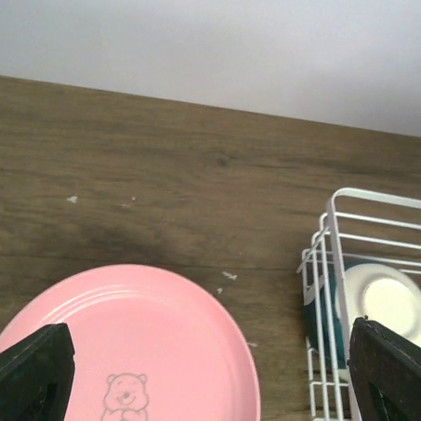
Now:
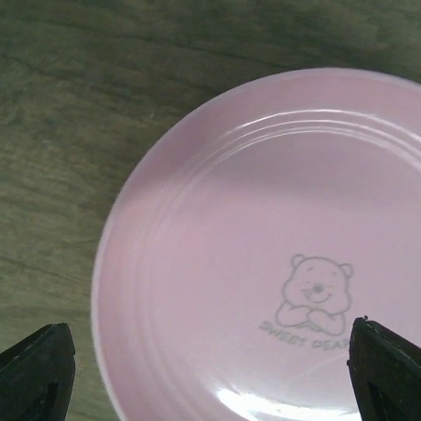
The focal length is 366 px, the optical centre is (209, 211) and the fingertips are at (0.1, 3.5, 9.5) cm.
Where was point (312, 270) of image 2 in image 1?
[121, 383]
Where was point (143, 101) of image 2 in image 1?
[7, 295]
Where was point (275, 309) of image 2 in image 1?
[100, 416]
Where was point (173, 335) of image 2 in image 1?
out of view
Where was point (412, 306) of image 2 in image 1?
[185, 393]
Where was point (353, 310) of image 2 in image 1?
[151, 404]
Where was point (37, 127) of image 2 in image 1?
out of view
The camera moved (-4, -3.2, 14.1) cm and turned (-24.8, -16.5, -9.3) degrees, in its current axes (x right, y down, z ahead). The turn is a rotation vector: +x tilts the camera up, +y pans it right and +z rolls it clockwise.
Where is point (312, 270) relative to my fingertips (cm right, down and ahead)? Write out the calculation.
In image 1: (121, 383)
Lens distortion: small
Corrected for the turn = (121, 383) rotated by (24.8, 16.5, 9.3) degrees = (221, 205)
Parallax in x = 221 − 312 = -91 px
Pixels from centre = 221 − 209 = 12 px
Depth = (focal length × move right − pixels from centre × move ahead) / parallax = (366 × (-4) − 12 × 14.1) / (-91) = (-1464 − 169.2) / (-91) = -1633.2 / (-91) = 17.9 cm
Right of the camera = (x − centre x) × depth / focal length = (312 − 209) × 17.9 / 366 = 5.0 cm
Down from the camera = (y − centre y) × depth / focal length = (270 − 211) × 17.9 / 366 = 2.9 cm
Offset = (right, down, depth) − fingertips = (5.0, 2.9, 17.9) − (0.1, 3.5, 9.5) = (4.9, -0.6, 8.4) cm
Between the fingers? no
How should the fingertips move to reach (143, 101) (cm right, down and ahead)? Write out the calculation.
In image 1: (7, 295)
Lens distortion: small, but there's too little parallax to triangulate reliably
Estimated depth ≈ 22.0 cm
Right of the camera = (x − centre x) × depth / focal length = (143 − 209) × 22.0 / 366 = -4.0 cm
Down from the camera = (y − centre y) × depth / focal length = (101 − 211) × 22.0 / 366 = -6.6 cm
Offset = (right, down, depth) − fingertips = (-4.0, -6.6, 22.0) − (0.1, 3.5, 9.5) = (-4.1, -10.1, 12.5) cm
Between the fingers? no
